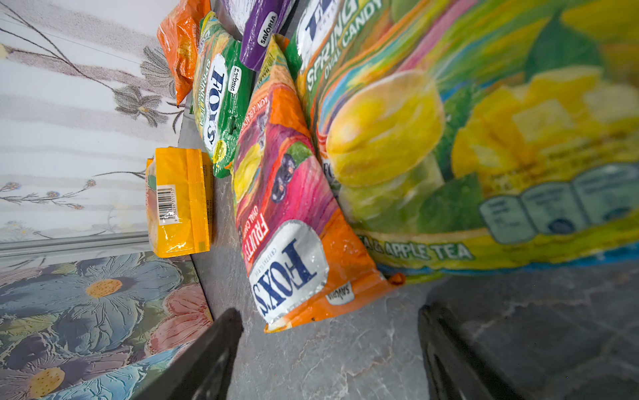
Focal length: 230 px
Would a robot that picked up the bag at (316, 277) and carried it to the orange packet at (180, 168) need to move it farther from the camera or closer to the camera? farther
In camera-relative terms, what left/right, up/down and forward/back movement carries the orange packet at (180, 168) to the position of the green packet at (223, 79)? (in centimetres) 8.7 cm to the right / 7.5 cm up / 7.0 cm back
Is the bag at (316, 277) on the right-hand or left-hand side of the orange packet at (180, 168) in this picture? right
